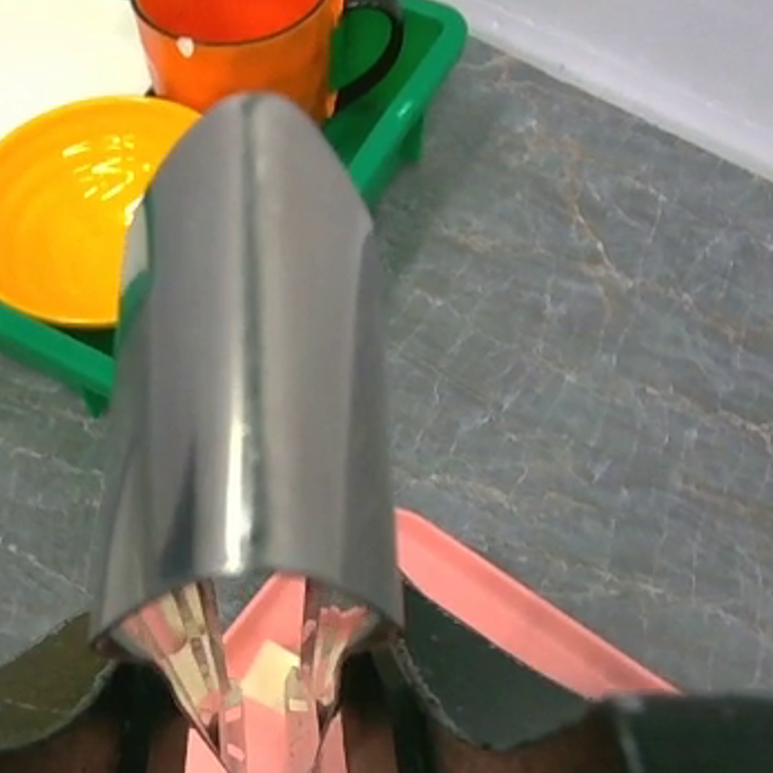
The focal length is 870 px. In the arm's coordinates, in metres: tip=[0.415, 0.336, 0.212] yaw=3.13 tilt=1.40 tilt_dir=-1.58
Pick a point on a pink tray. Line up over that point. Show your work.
Pink tray: at (446, 571)
Spot straight below the gripper: (265, 544)
Gap right in the image ≈ 0.062 m
Gap up in the image ≈ 0.064 m, ignoring height (the point only appears below the landing spot because of the viewpoint)
Image right, in the arm's axes = (cos(yaw), sin(yaw)) = (cos(3.13), sin(3.13)) = (-1.000, 0.012)
Image up, in the arm's axes = (-sin(yaw), cos(yaw)) = (-0.012, -1.000)
Move = gap right × image right + gap up × image up = 0.062 × (-1.000, 0.012) + 0.064 × (-0.012, -1.000) = (-0.063, -0.063) m
Goal = tip + move = (0.415, 0.336) + (-0.063, -0.063) = (0.352, 0.273) m
Length of the move = √((-0.063)² + (-0.063)²) = 0.089 m
Lined up already (within 0.02 m)? 0.089 ≥ 0.02, so no
